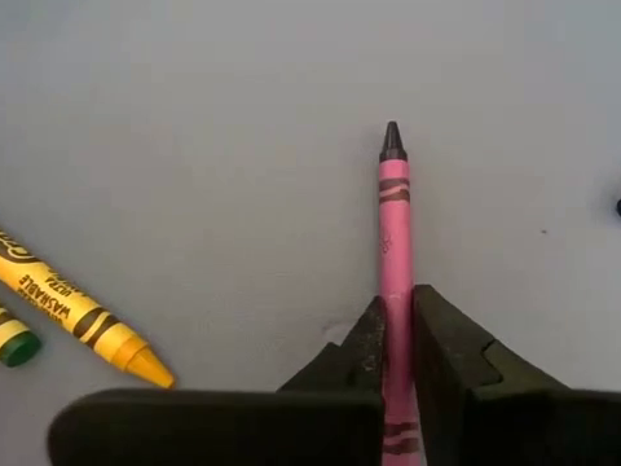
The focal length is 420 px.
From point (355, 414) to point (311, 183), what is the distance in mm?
89

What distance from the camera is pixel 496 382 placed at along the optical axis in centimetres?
5.8

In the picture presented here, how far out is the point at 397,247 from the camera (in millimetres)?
103

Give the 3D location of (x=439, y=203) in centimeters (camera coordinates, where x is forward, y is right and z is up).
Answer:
(11.6, 3.6, 0.8)

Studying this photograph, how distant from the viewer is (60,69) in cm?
12.8

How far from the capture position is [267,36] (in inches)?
5.17

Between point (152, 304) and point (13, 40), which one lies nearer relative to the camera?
point (152, 304)

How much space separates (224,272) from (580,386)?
9.7 cm

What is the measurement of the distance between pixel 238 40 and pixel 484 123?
79 millimetres

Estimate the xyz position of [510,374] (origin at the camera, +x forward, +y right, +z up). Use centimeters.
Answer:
(6.1, 3.0, -2.1)

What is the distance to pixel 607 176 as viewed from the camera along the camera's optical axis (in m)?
0.12

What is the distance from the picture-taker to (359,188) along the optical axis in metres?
0.12

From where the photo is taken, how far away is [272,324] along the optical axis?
0.354 ft

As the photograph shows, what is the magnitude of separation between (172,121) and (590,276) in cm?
12.6

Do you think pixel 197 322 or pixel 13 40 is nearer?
pixel 197 322

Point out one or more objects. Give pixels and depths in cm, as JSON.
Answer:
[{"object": "pink crayon", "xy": [391, 246], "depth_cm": 10.4}]

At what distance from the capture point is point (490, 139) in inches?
4.78
